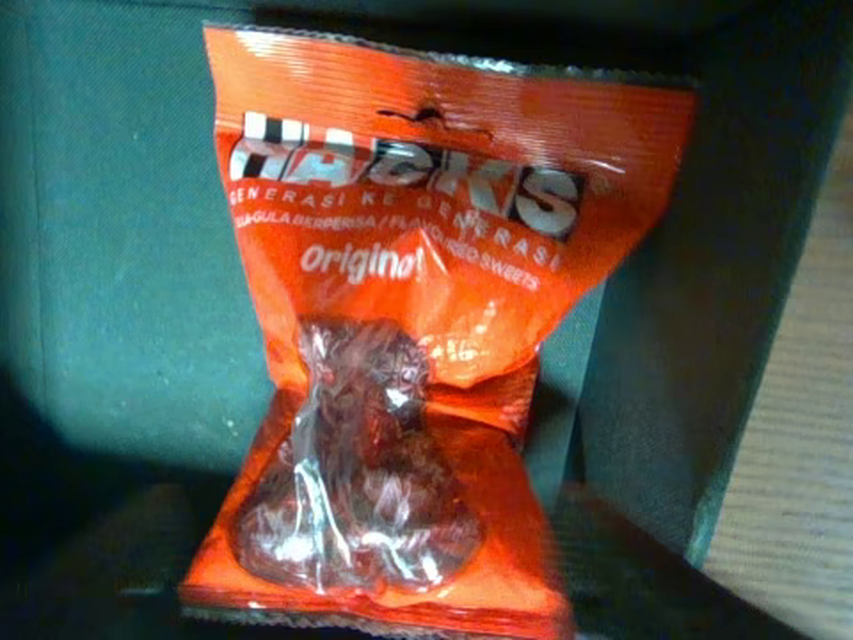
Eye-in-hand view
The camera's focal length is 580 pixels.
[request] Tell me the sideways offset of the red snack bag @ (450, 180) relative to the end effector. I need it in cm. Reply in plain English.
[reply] Seen from the wrist camera, the red snack bag @ (450, 180) is offset from the fingertips by 2.0 cm to the right.
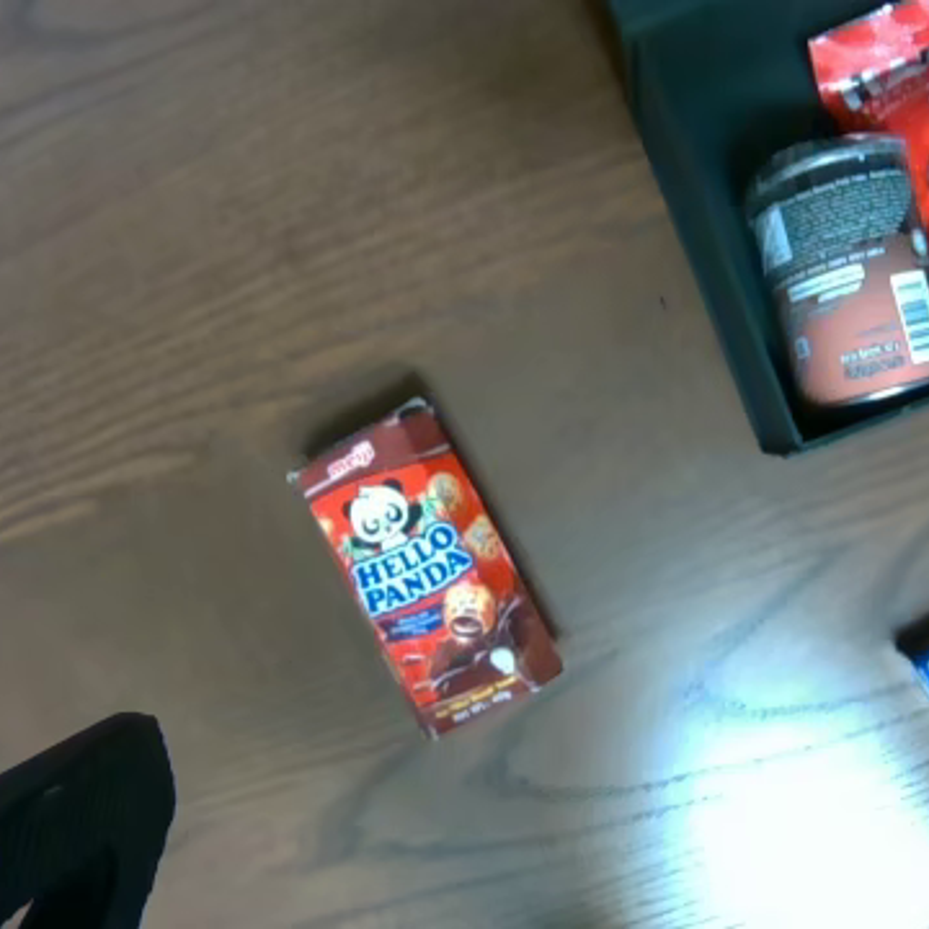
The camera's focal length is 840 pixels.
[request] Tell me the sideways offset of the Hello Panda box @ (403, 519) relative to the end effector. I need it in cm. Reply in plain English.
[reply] Seen from the wrist camera, the Hello Panda box @ (403, 519) is offset from the fingertips by 6.4 cm to the left.
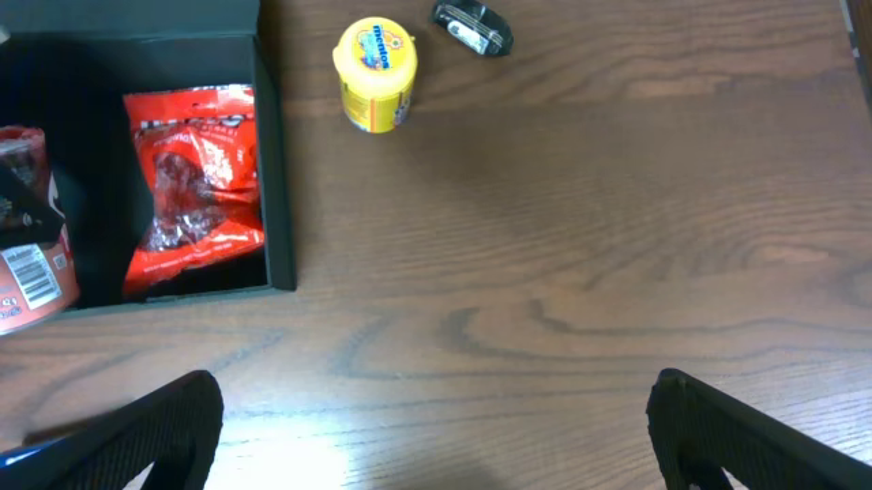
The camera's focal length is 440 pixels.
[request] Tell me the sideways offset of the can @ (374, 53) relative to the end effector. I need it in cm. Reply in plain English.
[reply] Seen from the wrist camera, the can @ (374, 53) is offset from the fingertips by 4.2 cm to the left.
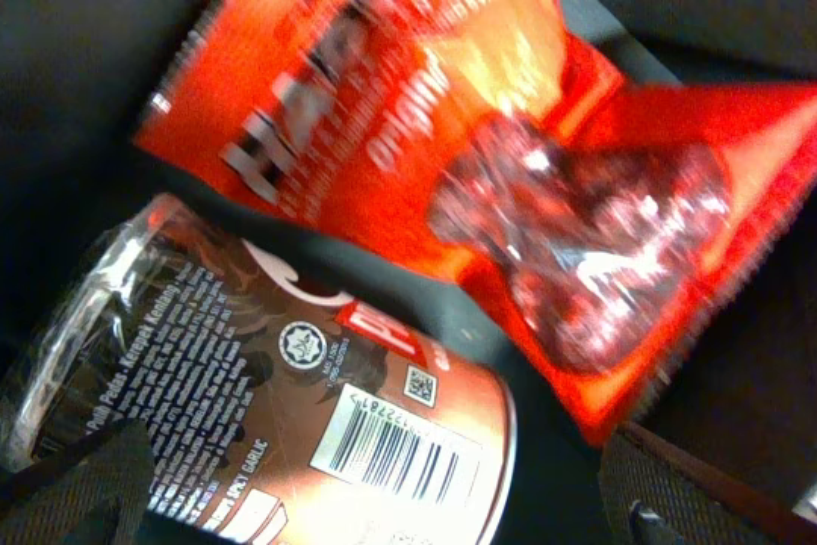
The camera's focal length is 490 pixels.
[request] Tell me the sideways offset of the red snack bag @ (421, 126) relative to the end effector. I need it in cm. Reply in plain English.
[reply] Seen from the wrist camera, the red snack bag @ (421, 126) is offset from the fingertips by 1.2 cm to the right.
